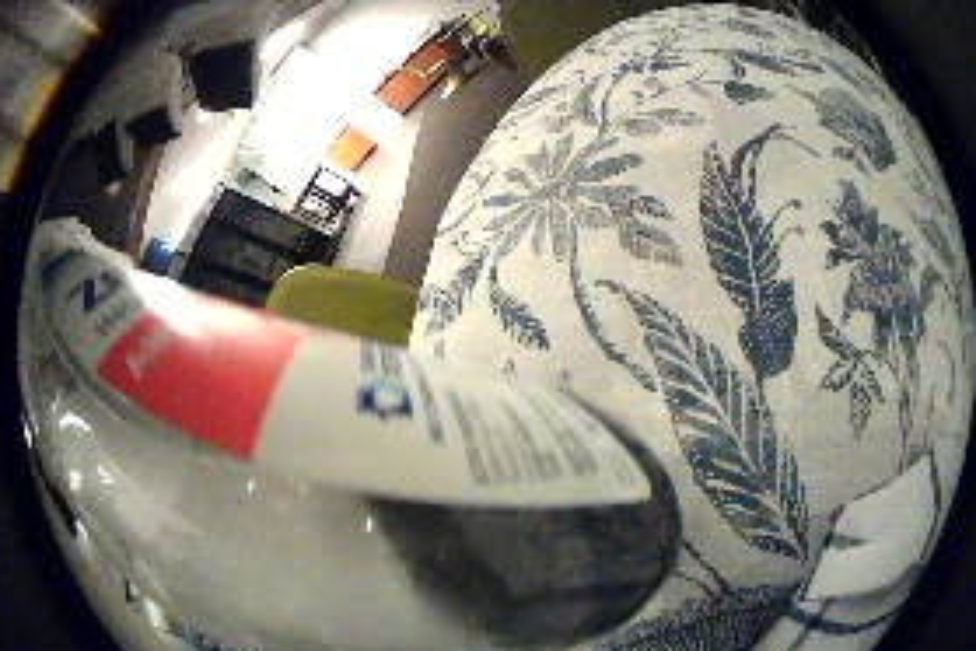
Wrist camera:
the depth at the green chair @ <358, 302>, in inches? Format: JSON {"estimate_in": 22.9}
